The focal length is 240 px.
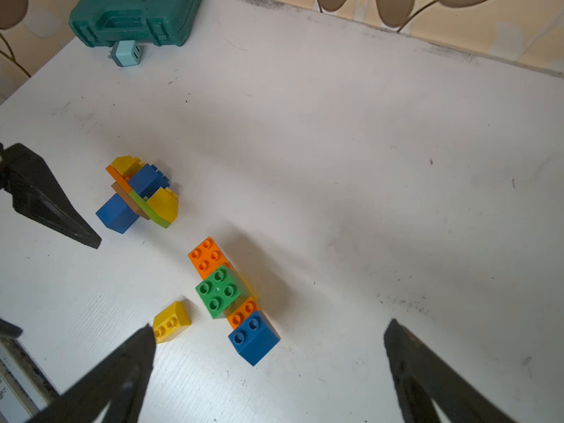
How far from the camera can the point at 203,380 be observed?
26.8cm

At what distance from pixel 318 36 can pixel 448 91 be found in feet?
0.803

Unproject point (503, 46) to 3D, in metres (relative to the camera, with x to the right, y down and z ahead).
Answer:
(0.359, -0.252, 0.414)

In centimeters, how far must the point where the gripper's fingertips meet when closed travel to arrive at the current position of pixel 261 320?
13.4

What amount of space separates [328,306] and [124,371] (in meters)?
0.246

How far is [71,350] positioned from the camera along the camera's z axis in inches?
11.18

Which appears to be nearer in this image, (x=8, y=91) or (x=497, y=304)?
(x=497, y=304)

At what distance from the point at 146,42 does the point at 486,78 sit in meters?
0.639

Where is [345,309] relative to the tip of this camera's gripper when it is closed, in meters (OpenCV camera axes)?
(0.081, 0.059, 0.193)

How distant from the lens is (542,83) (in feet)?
1.275

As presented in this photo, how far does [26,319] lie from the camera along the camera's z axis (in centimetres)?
29.9

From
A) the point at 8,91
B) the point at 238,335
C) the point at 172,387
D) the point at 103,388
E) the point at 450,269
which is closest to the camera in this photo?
the point at 103,388

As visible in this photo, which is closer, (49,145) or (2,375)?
(2,375)

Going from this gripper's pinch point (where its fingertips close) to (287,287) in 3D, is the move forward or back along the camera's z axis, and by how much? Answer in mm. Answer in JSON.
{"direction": "forward", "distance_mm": 204}

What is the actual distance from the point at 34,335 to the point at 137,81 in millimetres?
425

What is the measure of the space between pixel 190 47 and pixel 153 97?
0.134m

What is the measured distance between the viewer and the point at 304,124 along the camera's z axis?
38.5 cm

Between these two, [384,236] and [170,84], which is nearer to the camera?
[384,236]

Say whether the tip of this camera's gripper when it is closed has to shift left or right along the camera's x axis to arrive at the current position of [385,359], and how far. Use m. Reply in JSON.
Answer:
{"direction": "right", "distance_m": 0.118}

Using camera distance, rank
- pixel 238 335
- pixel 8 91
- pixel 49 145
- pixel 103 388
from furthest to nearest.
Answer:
pixel 8 91 > pixel 49 145 > pixel 238 335 > pixel 103 388

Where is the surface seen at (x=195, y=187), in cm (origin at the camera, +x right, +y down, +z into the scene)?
(-13.5, -3.5, 35.5)

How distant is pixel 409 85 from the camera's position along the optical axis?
1.317 ft

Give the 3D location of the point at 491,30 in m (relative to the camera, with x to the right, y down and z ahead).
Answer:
(0.341, -0.278, 0.413)

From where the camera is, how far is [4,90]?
0.490 m

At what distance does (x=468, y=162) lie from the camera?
1.139 feet

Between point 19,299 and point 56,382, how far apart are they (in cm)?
12.9

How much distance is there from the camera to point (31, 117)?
0.432 metres
